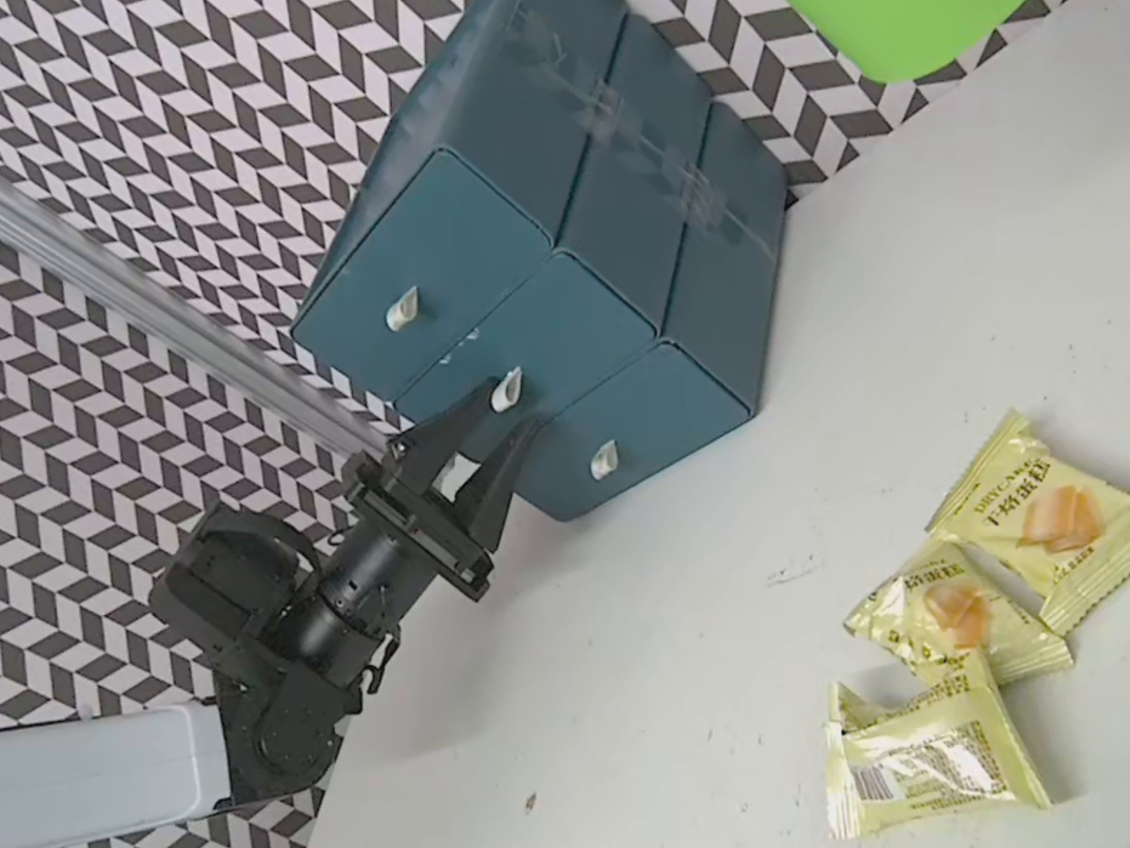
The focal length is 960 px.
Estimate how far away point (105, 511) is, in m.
0.888
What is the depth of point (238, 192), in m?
0.784
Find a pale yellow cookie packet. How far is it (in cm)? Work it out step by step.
Pixel: (1073, 531)
Edge pixels: (972, 460), (1129, 576)
Apparent size = sqrt((1129 - 972)^2 + (576 - 460)^2) = 195 px
Actual size: about 6.6 cm
Depth = focal length * actual size / apparent size = 960 * 6.6 / 195 = 32.5 cm
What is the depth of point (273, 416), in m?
1.012
